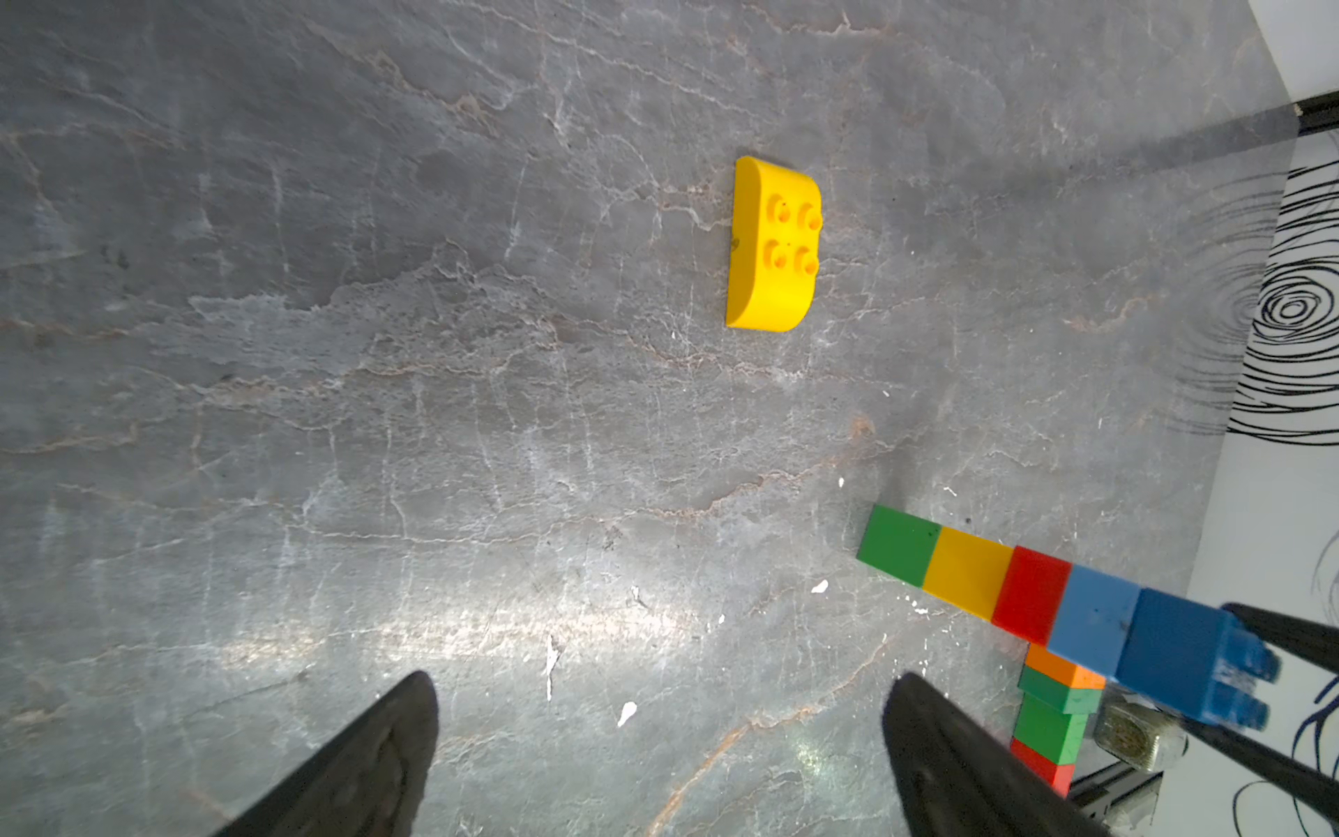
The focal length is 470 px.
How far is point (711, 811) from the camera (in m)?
0.233
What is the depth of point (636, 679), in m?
0.202
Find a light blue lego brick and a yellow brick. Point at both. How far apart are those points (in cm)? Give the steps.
Light blue lego brick: at (1095, 614), depth ≈ 16.6 cm
Yellow brick: at (969, 565), depth ≈ 21.2 cm
Offset in the image plane ≈ 1.5 cm
Depth offset = 21.2 − 16.6 = 4.6 cm
Straight-line distance = √(offset in the image plane² + depth offset²) = √(1.5² + 4.6²) = 4.8 cm
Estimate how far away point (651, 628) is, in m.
0.202
